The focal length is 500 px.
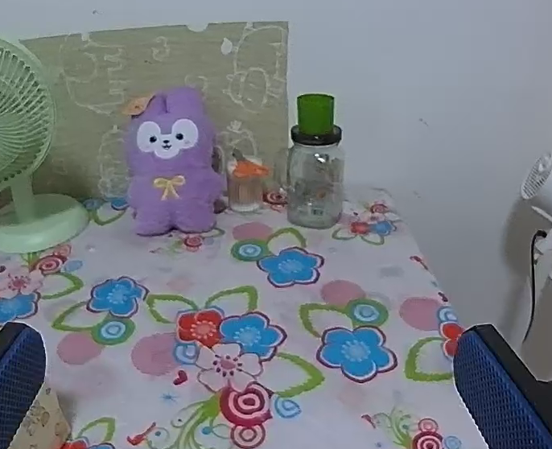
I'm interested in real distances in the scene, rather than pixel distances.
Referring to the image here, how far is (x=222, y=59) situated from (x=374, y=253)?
0.383 m

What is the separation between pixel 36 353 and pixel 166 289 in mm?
507

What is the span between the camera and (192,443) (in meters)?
0.396

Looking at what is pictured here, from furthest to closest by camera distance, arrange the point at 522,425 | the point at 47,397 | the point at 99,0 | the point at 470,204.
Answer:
the point at 470,204
the point at 99,0
the point at 47,397
the point at 522,425

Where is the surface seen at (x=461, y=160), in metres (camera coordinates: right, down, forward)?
(0.342, -0.113, 0.862)

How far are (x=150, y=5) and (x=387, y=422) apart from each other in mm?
662

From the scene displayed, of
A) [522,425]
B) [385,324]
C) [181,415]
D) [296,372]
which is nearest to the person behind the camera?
[522,425]

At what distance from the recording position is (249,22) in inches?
28.69

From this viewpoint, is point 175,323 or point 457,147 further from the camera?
point 457,147

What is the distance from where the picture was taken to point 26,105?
0.557 meters

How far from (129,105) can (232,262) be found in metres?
0.305

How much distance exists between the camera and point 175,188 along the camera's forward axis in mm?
701

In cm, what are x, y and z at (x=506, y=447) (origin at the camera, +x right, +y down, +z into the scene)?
(4.7, 4.6, 8.6)

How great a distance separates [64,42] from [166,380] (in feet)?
1.849

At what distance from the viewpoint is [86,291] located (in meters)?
0.592

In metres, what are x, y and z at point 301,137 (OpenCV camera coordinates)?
(0.036, -0.121, 0.688)

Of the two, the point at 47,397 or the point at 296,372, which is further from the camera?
the point at 296,372

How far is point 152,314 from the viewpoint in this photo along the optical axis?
1.807 ft

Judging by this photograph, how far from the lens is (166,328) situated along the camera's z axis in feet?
1.757

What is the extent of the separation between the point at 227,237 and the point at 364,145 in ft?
0.979

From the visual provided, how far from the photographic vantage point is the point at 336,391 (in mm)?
451

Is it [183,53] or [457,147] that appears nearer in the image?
[183,53]

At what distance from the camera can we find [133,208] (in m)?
0.721
